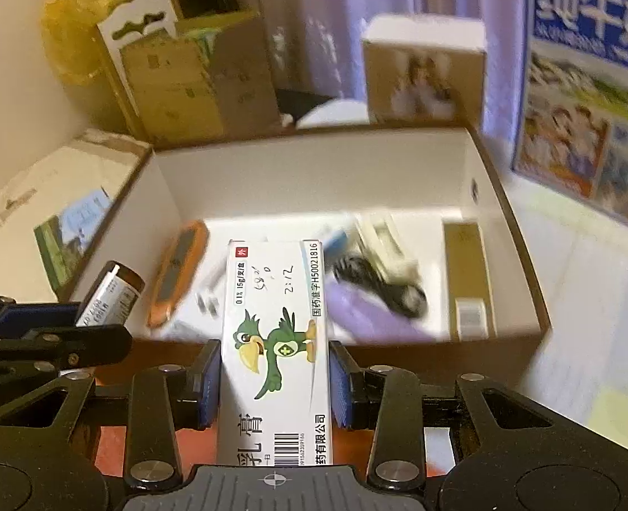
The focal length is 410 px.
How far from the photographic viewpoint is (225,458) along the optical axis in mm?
114

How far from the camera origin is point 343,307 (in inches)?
14.25

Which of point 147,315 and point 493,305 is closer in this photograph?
point 493,305

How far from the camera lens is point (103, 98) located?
4.518ft

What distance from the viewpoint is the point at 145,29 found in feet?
4.05

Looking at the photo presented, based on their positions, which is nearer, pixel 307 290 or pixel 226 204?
pixel 307 290

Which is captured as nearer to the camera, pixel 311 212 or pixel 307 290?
pixel 307 290

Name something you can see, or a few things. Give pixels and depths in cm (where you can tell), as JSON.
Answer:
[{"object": "gold narrow carton", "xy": [468, 280], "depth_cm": 31.6}, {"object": "black cable", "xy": [379, 283]}, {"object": "white medicine carton", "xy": [275, 350], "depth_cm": 13.0}]

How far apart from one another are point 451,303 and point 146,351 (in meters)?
0.22

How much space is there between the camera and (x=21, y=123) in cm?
126.3

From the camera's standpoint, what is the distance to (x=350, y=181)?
1.453 ft

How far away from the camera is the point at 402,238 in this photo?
0.44m

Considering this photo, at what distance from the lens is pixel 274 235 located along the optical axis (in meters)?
0.47

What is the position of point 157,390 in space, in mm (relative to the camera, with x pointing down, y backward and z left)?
(30, -83, 33)

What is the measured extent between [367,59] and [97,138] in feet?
4.43

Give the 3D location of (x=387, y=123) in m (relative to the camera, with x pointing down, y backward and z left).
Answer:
(-0.127, -0.391, -0.074)

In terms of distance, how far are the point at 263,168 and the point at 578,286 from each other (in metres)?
0.35

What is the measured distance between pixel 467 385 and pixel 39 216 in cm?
135.1
